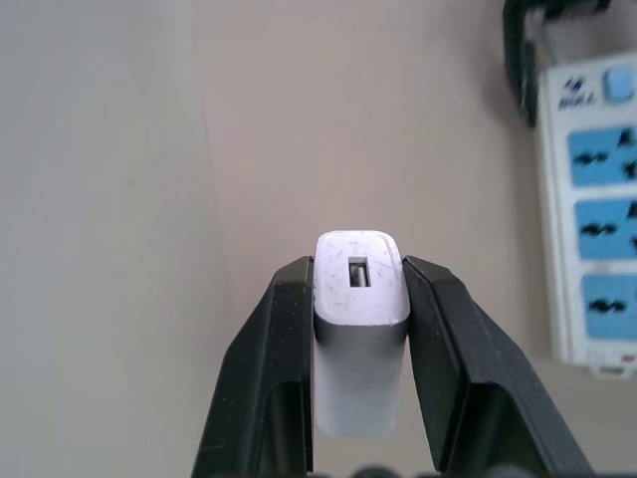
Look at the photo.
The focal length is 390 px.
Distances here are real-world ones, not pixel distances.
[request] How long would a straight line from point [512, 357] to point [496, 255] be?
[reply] About 209 mm
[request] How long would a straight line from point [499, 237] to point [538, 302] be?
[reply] About 47 mm
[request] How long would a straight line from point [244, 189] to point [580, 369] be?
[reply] About 267 mm
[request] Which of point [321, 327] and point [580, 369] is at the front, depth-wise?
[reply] Point [321, 327]
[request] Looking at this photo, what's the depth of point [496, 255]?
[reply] About 255 mm
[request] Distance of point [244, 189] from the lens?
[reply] About 329 mm
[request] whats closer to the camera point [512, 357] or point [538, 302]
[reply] Point [512, 357]
